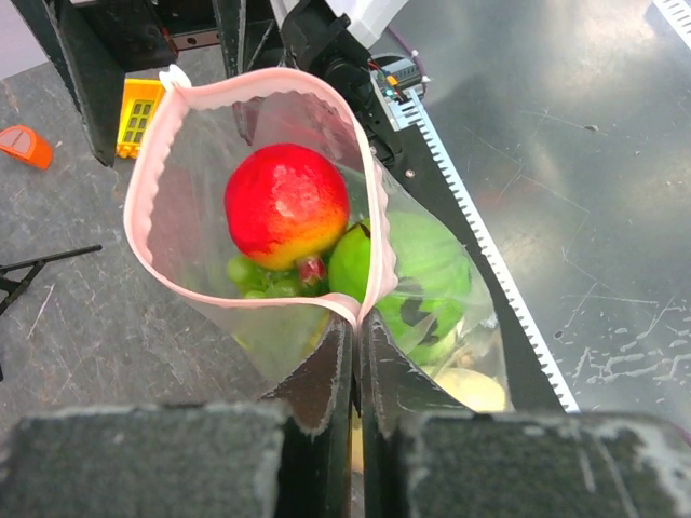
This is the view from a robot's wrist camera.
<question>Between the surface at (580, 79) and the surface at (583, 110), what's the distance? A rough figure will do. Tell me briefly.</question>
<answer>About 0.05 m, straight-line.</answer>
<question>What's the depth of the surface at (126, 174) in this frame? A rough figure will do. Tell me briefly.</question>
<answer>Looks like 0.61 m.</answer>
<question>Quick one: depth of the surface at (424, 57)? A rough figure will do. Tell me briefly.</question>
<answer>0.61 m from the camera.</answer>
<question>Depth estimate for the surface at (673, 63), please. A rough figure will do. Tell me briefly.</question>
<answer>0.56 m from the camera.</answer>
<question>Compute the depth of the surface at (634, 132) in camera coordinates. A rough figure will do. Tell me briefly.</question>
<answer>Its depth is about 0.54 m.</answer>
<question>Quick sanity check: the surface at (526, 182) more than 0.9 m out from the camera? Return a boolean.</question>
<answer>false</answer>
